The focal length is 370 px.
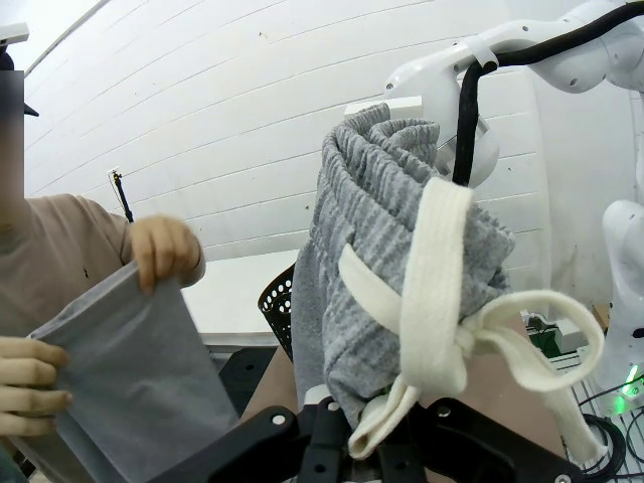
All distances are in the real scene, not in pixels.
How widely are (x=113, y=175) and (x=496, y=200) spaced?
1918 millimetres

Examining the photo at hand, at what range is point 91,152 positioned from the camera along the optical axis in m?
2.044

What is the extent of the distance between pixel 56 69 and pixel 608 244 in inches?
118.92

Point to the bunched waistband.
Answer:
[397, 253]

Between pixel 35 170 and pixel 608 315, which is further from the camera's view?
pixel 35 170

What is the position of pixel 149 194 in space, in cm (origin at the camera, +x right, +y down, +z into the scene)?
(-105.8, -31.5, 205.0)

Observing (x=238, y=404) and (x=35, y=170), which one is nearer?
(x=238, y=404)

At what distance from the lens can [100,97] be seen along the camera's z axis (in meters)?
1.873

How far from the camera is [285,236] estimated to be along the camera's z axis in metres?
1.911

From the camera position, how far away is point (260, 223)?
1.924 metres

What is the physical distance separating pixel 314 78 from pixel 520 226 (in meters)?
1.225

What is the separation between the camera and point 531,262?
1.638 m

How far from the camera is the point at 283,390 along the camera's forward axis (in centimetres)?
72.1

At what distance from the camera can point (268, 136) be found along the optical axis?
68.77 inches

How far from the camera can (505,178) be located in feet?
5.023

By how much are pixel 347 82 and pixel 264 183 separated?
2.164 feet

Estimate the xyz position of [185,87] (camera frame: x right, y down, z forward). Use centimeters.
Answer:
(-73.7, -86.0, 174.7)

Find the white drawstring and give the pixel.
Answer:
(443, 303)

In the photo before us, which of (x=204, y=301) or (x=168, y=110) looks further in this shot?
(x=168, y=110)
